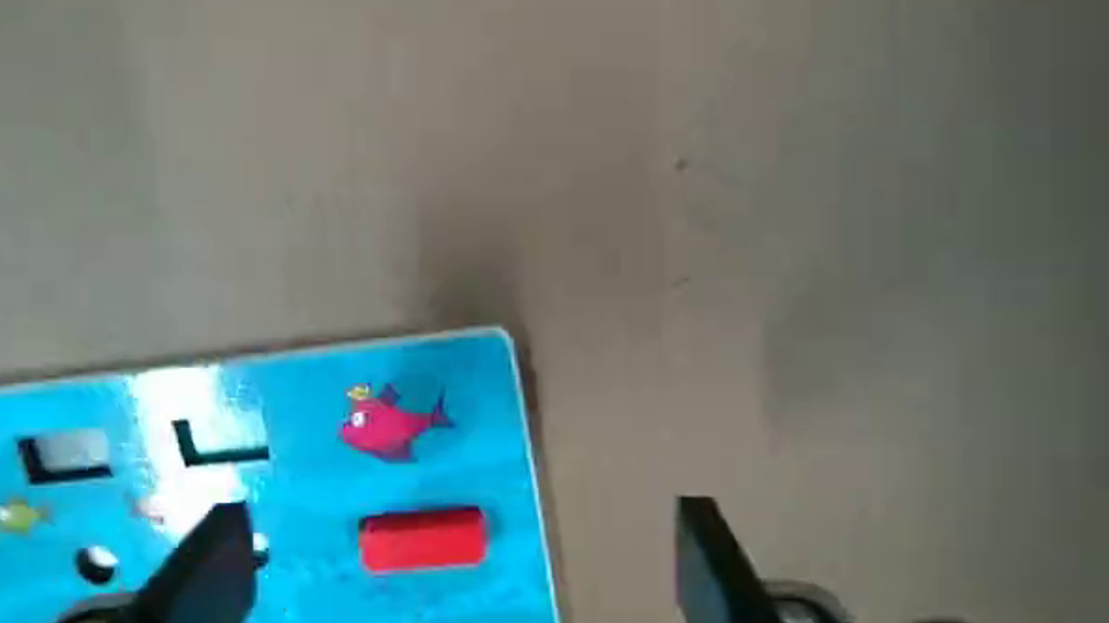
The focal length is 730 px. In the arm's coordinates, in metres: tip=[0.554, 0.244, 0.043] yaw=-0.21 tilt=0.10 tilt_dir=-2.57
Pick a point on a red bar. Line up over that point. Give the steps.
Red bar: at (421, 537)
Where the gripper would land: (486, 443)
Gap right in the picture ≈ -0.016 m
Gap up in the picture ≈ -0.024 m
Picture right, in the arm's axes = (cos(yaw), sin(yaw)) = (cos(-0.21), sin(-0.21)) = (0.978, -0.208)
Picture up, in the arm's axes = (-sin(yaw), cos(yaw)) = (0.208, 0.978)
Move = gap right · picture right + gap up · picture up = -0.016 · (0.978, -0.208) + (-0.024) · (0.208, 0.978) = (-0.021, -0.020) m
Goal = tip + move = (0.554, 0.244) + (-0.021, -0.020) = (0.533, 0.224) m
Distance to move = √((-0.021)² + (-0.020)²) = 0.029 m
Lined up before the move (within 0.02 m)? 0.029 ≥ 0.02, so no
